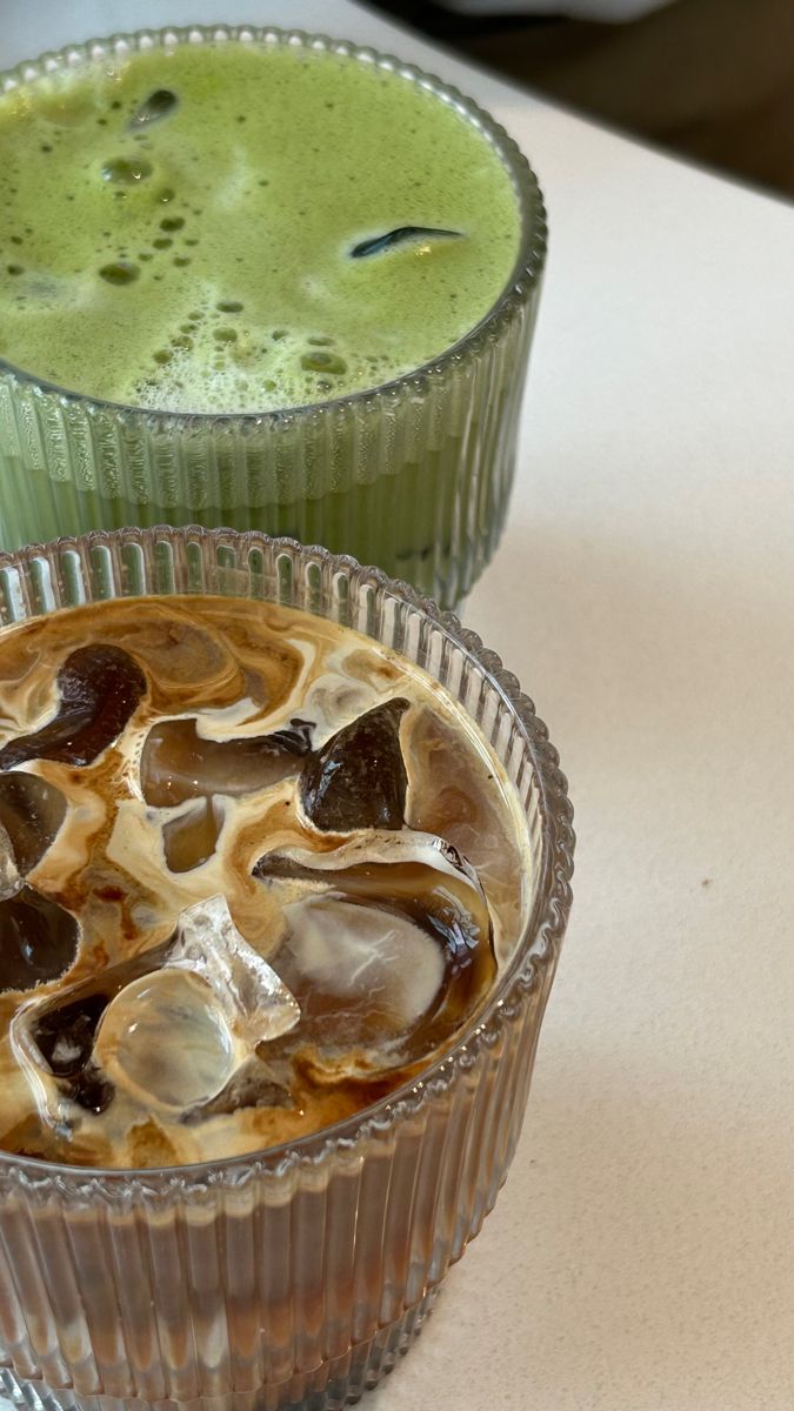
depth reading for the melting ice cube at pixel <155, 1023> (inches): 11.5
